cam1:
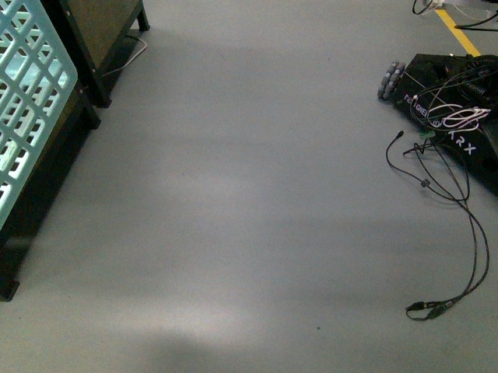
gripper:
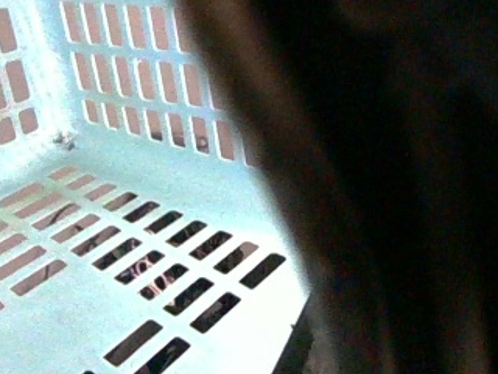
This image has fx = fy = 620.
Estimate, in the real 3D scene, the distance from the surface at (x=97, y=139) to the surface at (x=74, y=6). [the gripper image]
about 7.1 cm
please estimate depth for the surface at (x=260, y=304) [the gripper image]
about 25.0 cm
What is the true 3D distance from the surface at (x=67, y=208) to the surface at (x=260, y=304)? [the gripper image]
about 11.4 cm
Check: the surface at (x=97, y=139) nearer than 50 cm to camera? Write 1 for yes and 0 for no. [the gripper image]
1
